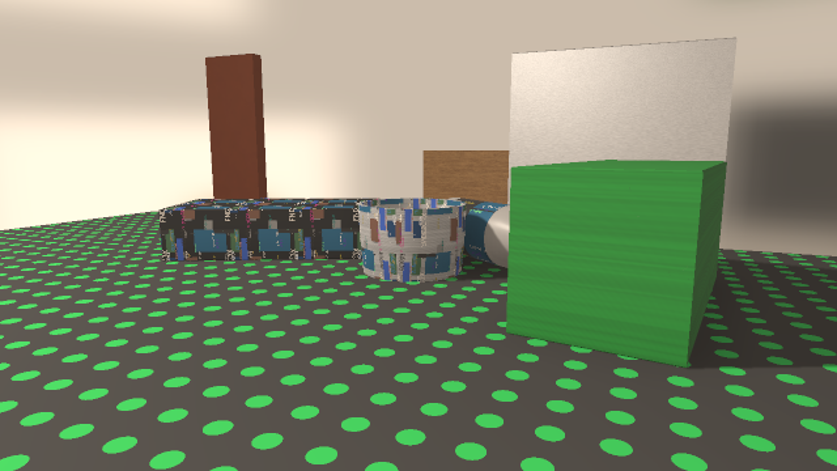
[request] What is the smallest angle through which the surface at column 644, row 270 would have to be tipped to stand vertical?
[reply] ~0 degrees.
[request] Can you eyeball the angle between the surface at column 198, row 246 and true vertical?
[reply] ~0 degrees.
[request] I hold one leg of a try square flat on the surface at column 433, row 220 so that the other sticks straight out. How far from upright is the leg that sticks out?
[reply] ~88 degrees.
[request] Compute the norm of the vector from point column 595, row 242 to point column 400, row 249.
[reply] ~20.2 cm.
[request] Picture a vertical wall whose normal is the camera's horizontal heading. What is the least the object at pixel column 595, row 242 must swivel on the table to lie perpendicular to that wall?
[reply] ~32 degrees.
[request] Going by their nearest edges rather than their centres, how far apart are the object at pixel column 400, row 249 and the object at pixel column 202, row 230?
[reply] ~1.3 cm.
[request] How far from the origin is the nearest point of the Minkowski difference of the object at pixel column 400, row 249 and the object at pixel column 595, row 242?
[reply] ~9.8 cm.
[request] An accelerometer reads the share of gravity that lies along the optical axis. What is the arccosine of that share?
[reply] ~81 degrees.
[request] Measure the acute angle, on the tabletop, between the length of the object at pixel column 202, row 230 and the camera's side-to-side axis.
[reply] ~4 degrees.
